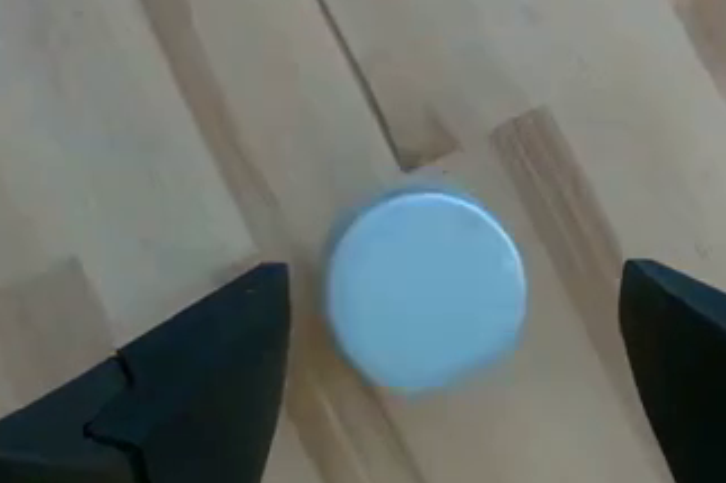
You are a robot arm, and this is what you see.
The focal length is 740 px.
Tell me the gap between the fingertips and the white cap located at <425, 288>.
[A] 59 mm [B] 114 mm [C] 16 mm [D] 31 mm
C

